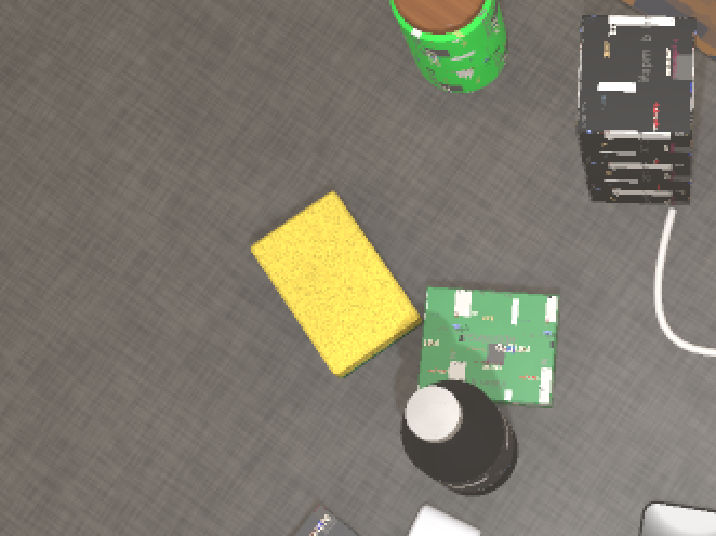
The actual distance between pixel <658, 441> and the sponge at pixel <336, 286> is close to 0.8 ft.
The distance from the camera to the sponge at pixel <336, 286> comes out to 4.5 ft.
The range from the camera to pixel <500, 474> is 4.3 ft.
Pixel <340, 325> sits 4.5 ft from the camera.
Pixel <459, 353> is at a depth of 4.5 ft.
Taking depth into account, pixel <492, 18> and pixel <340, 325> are 0.7 ft apart.
